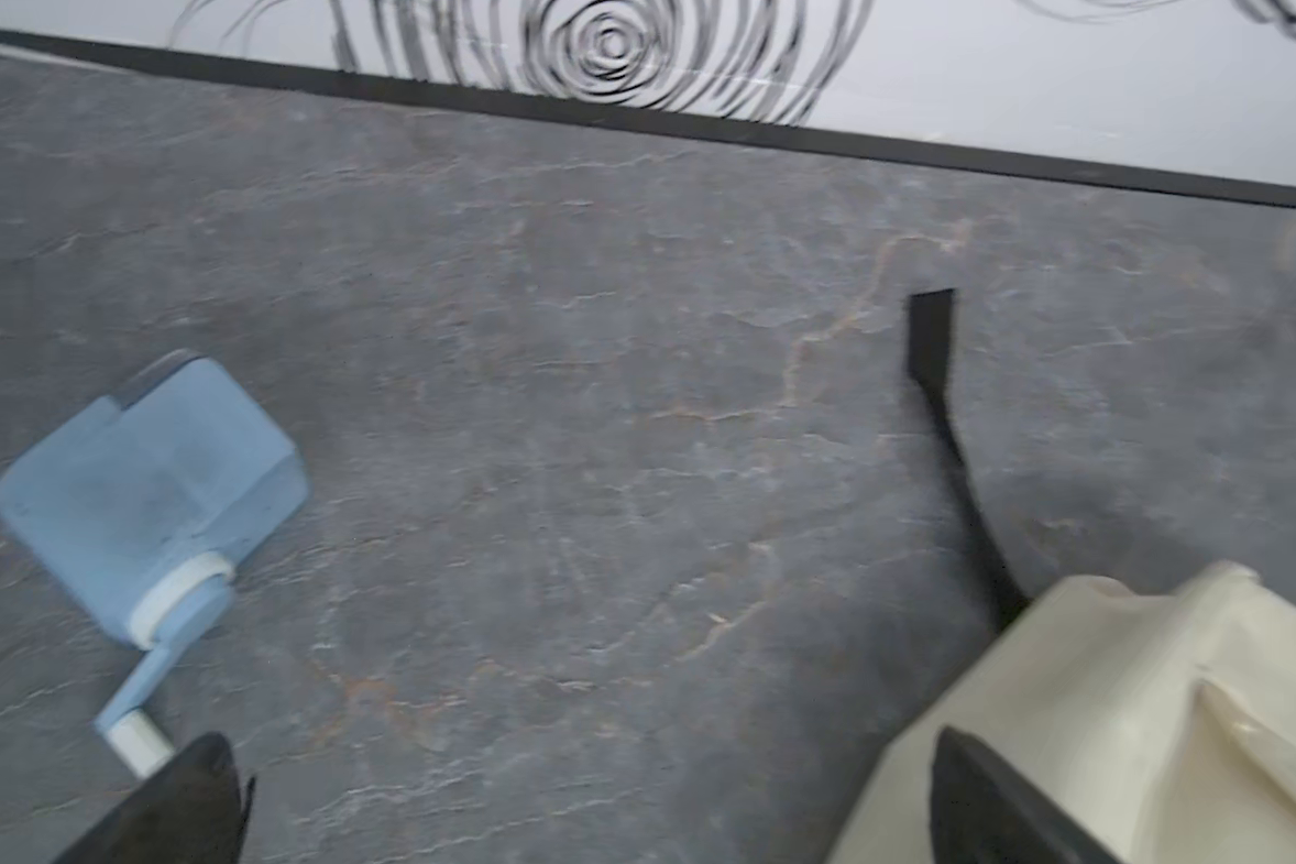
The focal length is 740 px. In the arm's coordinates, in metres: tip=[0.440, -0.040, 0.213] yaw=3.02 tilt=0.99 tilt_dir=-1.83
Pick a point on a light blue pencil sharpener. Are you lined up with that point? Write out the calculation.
Light blue pencil sharpener: pixel (152, 491)
Spot straight below the gripper: (477, 773)
Error right in the picture: about -0.117 m
Error up in the picture: about 0.077 m
Picture right, in the arm's axes = (cos(yaw), sin(yaw)) = (cos(3.02), sin(3.02)) = (-0.993, 0.121)
Picture up, in the arm's axes = (-sin(yaw), cos(yaw)) = (-0.121, -0.993)
Move = error right * picture right + error up * picture up = -0.117 * (-0.993, 0.121) + 0.077 * (-0.121, -0.993) = (0.107, -0.091) m
Target = tip + move = (0.440, -0.040) + (0.107, -0.091) = (0.547, -0.131) m
Distance to move = sqrt(0.107^2 + (-0.091)^2) = 0.140 m
Lined up (within 0.02 m)? 0.140 >= 0.02, so no
